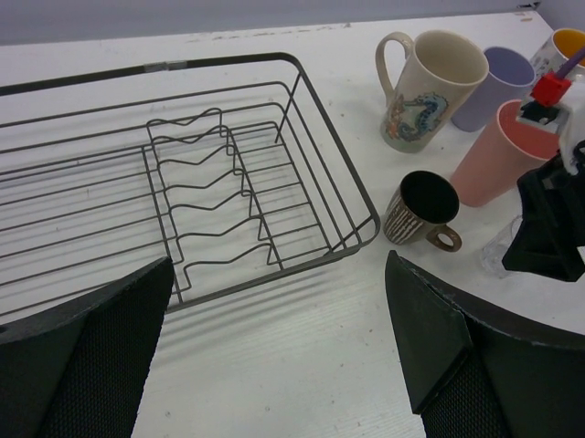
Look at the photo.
Depth-wise, which is further back, the lavender tumbler at (x=510, y=78) or the dish rack? Format: JSON

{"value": "lavender tumbler"}

Measured side to side, is the brown cup larger than 4 centimetres? Format: JSON

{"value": true}

how far is the brown cup at (x=423, y=204) from the lavender tumbler at (x=510, y=78) in real life
(Unit: centimeters) Format: JSON

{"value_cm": 25.2}

